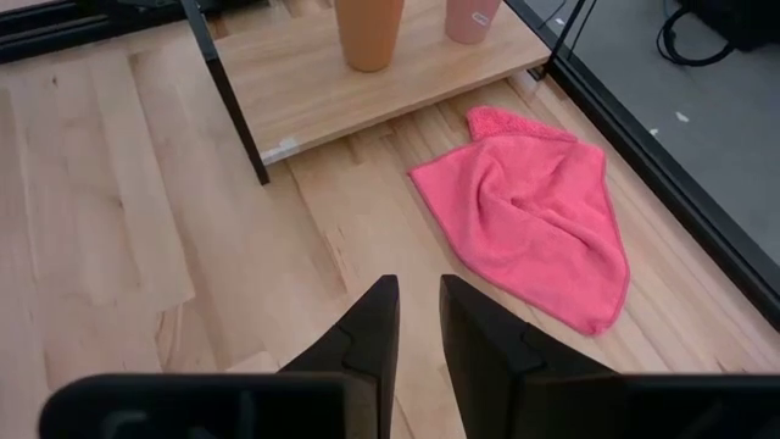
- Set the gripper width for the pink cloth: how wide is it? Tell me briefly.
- Somewhere near 23.4 centimeters.
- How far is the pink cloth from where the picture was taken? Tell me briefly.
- Around 44.7 centimeters.
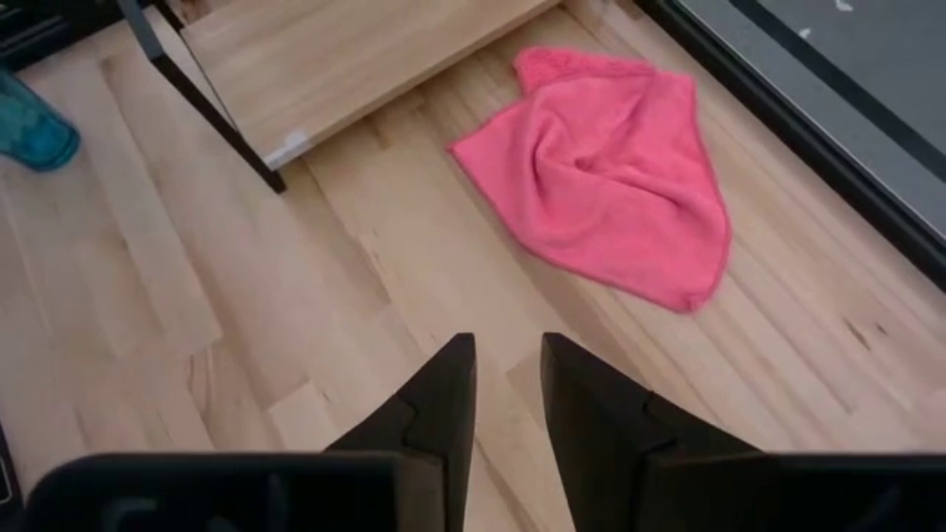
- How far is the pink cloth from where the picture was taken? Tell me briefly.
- Around 43.4 centimeters.
